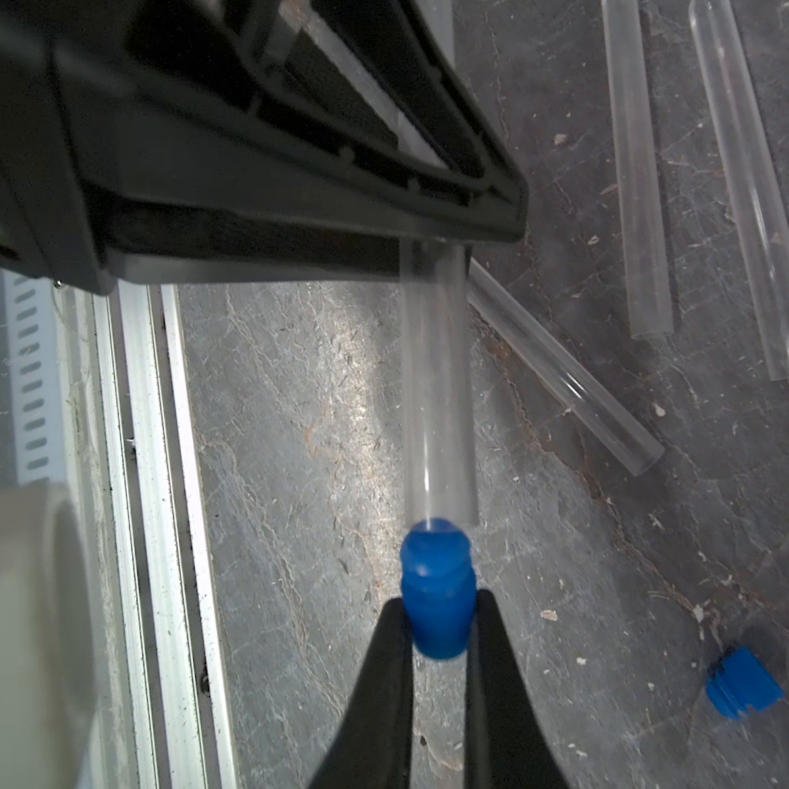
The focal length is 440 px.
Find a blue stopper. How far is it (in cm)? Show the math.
Position in the image: (440, 584)
Edge pixels: (401, 590), (475, 587)
Size in pixels = sqrt((475 - 401)^2 + (590 - 587)^2) = 74 px
Real size: about 1.5 cm
Distance from the camera = focal length * real size / size in pixels = 440 * 1.5 / 74 = 8.9 cm
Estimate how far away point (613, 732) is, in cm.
16.9
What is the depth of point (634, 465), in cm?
16.9
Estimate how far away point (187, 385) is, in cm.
23.8
